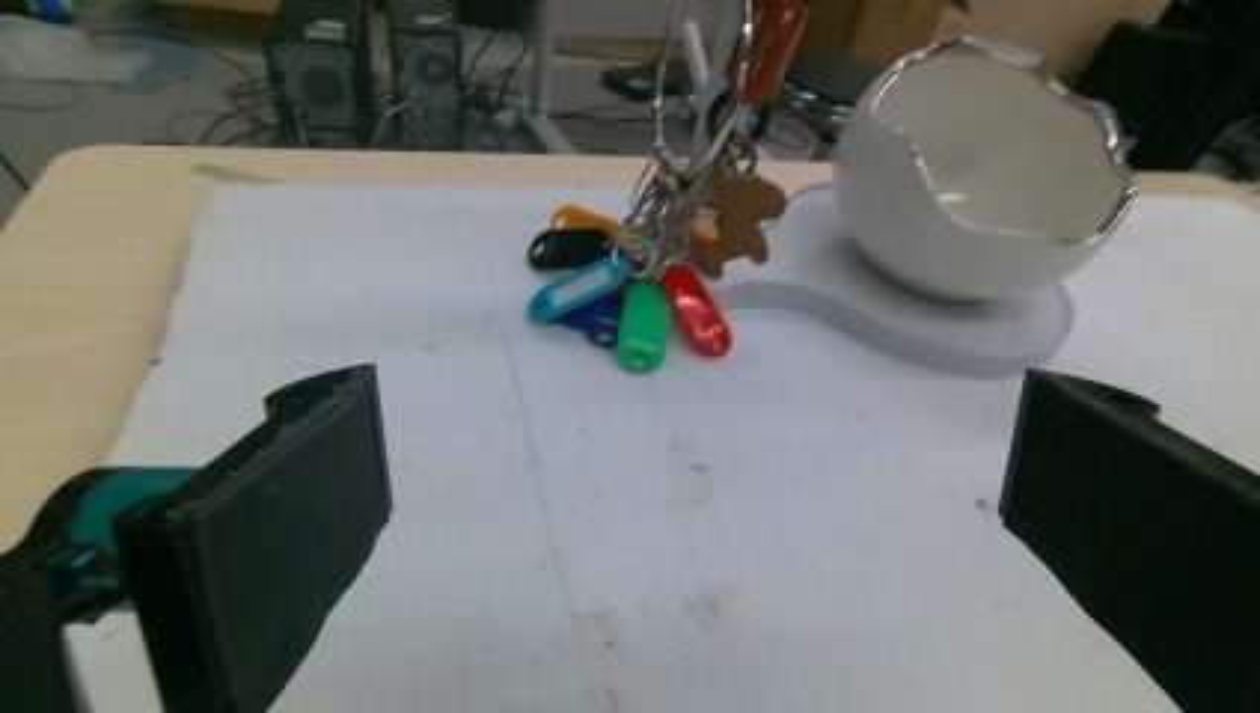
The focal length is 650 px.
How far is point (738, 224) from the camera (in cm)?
28.6
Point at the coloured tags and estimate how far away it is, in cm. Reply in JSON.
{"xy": [631, 304], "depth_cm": 28.9}
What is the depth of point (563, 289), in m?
0.293
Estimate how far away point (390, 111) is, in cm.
143.7
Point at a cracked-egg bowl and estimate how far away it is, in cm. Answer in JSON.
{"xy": [982, 185], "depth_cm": 37.3}
